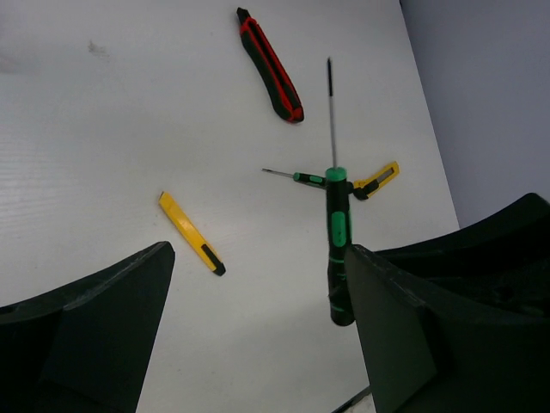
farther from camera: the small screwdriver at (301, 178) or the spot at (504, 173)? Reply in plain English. Checking the small screwdriver at (301, 178) against the spot at (504, 173), the farther from the camera turns out to be the spot at (504, 173).
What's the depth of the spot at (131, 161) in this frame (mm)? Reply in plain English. Measured from the camera, the spot at (131, 161) is 320 mm away.
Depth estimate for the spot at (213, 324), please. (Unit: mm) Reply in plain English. In this image, the depth of the spot at (213, 324) is roughly 336 mm.
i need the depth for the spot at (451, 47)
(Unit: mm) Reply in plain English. Relative to the camera, the spot at (451, 47) sits at a depth of 683 mm.
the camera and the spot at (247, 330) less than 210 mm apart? No.
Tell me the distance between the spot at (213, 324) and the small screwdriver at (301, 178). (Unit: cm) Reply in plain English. In the real scene, the spot at (213, 324) and the small screwdriver at (301, 178) are separated by 20.7 cm, point to point.
